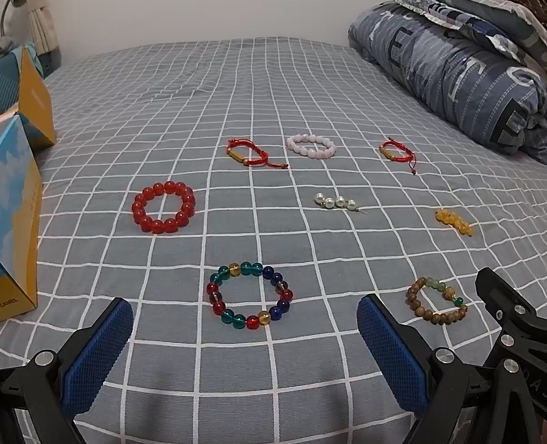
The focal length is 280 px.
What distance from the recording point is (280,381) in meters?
0.161

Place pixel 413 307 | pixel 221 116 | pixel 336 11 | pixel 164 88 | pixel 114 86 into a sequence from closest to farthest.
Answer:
1. pixel 413 307
2. pixel 221 116
3. pixel 164 88
4. pixel 114 86
5. pixel 336 11

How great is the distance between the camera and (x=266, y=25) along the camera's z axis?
39.57 inches

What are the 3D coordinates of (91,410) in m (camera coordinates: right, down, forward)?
(-0.119, 0.128, 0.124)

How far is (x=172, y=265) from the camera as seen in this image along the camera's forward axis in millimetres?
231

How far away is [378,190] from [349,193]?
4.4 cm

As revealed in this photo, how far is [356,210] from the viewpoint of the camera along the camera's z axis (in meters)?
0.305

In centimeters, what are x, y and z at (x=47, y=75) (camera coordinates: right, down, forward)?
(-108.6, -74.1, 87.3)

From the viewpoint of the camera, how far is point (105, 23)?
861 mm

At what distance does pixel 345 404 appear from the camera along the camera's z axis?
149 millimetres

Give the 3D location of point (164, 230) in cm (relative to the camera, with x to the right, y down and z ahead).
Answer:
(-10.8, 0.8, 26.0)

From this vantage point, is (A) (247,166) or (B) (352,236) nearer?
(B) (352,236)

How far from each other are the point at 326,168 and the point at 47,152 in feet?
1.629

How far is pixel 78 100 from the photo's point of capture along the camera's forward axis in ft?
2.082

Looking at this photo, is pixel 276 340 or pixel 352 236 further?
pixel 352 236

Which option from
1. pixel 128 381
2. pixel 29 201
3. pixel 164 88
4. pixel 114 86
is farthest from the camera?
pixel 114 86

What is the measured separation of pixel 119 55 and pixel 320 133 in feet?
3.406

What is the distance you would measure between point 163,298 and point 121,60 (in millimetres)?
1118

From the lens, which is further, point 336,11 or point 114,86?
point 336,11

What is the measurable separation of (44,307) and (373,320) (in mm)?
263

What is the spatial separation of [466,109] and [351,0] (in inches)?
32.60

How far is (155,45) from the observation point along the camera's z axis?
96.5 centimetres

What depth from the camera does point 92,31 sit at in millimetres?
871
